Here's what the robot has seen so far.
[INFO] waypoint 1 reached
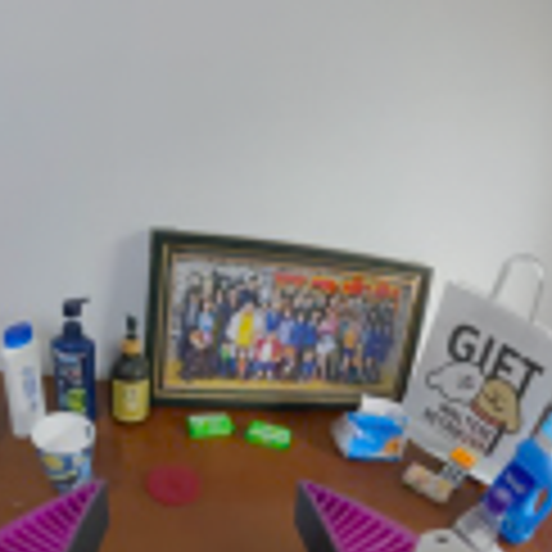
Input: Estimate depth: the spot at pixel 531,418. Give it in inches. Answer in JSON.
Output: {"answer_in": 23.7}
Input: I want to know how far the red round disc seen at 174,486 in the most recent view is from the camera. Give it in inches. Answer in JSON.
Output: {"answer_in": 21.3}
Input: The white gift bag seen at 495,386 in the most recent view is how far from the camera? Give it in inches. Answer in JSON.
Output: {"answer_in": 26.1}
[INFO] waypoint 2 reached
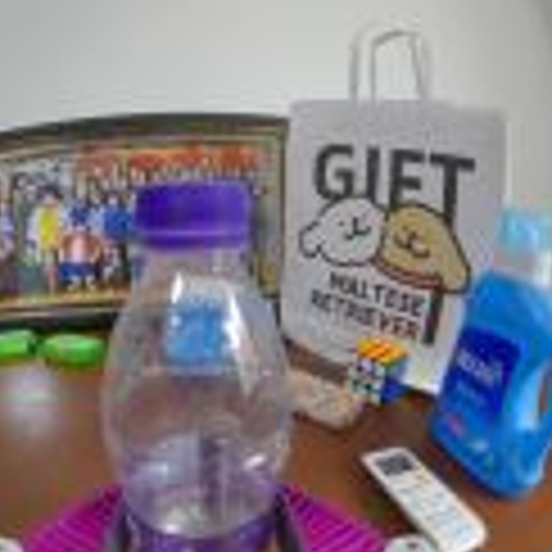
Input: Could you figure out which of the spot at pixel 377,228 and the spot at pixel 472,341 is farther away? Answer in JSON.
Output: {"answer": "spot at pixel 377,228"}
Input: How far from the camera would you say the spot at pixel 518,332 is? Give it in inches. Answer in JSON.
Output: {"answer_in": 11.0}
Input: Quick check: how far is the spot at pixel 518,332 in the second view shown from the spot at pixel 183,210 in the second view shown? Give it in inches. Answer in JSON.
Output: {"answer_in": 11.8}
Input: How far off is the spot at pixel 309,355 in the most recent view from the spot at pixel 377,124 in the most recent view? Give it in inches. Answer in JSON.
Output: {"answer_in": 12.7}
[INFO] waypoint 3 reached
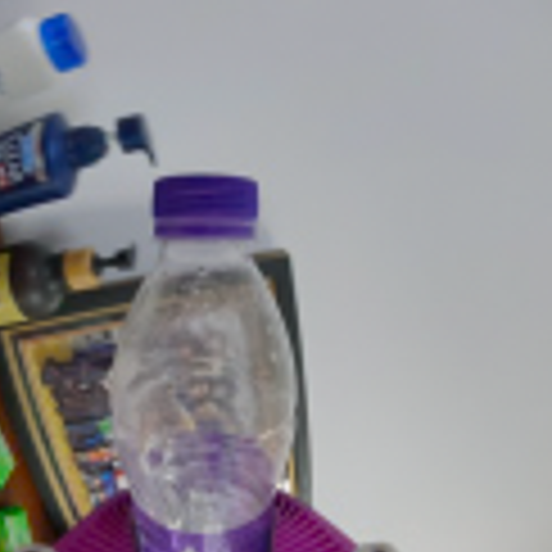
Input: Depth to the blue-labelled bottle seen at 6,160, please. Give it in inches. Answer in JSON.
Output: {"answer_in": 9.9}
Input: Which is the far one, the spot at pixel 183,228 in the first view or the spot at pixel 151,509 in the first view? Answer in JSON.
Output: {"answer": "spot at pixel 183,228 in the first view"}
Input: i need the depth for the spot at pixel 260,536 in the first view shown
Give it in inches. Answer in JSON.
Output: {"answer_in": 19.1}
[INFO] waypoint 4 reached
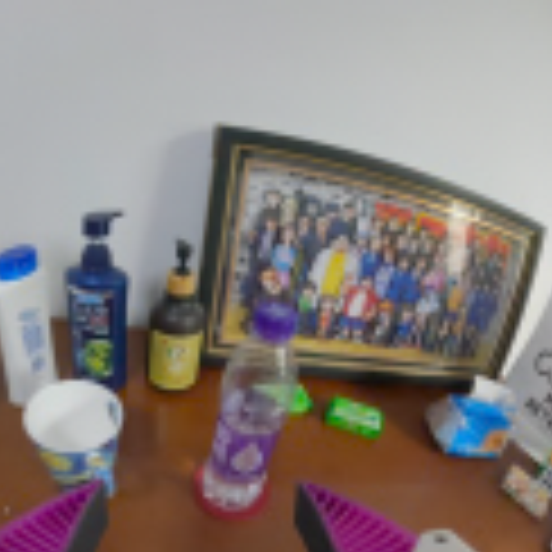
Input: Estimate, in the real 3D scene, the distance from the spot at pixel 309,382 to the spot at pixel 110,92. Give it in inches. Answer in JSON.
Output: {"answer_in": 20.8}
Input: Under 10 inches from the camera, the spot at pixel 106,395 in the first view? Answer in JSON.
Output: {"answer": false}
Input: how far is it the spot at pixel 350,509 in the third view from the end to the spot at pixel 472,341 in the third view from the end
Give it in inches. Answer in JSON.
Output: {"answer_in": 7.1}
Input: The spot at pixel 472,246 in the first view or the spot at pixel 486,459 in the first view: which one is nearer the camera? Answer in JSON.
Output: {"answer": "spot at pixel 486,459 in the first view"}
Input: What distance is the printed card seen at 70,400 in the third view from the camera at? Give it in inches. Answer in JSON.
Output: {"answer_in": 14.9}
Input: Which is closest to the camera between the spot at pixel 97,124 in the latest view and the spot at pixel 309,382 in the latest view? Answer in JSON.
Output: {"answer": "spot at pixel 97,124 in the latest view"}
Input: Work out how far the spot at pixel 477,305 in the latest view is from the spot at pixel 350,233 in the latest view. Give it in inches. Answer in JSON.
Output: {"answer_in": 11.4}
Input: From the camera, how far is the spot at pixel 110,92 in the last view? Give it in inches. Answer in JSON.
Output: {"answer_in": 19.0}
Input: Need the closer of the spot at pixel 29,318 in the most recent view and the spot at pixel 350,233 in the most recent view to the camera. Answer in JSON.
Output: {"answer": "spot at pixel 29,318 in the most recent view"}
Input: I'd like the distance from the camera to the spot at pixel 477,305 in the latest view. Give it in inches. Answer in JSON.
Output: {"answer_in": 25.6}
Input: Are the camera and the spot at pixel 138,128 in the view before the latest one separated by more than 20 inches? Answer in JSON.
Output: {"answer": false}
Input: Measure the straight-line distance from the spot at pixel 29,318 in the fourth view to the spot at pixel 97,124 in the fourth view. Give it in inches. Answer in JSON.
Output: {"answer_in": 11.5}
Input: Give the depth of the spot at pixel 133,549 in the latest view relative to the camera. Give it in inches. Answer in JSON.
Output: {"answer_in": 11.6}
